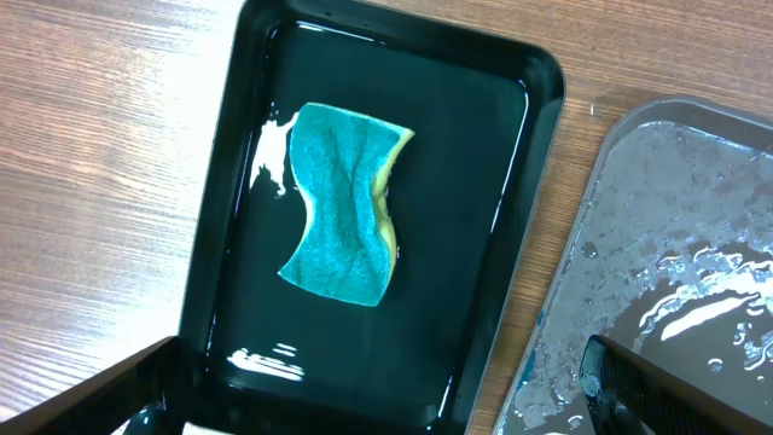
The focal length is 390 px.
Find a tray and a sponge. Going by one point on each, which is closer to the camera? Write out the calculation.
Tray: pixel (315, 364), depth ≈ 27.7 cm
Sponge: pixel (347, 145), depth ≈ 23.0 cm
Comparison: 23.0 < 27.7
Closer to the camera: sponge
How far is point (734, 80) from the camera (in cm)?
25.4
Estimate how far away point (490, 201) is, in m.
0.26
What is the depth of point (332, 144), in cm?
22.9
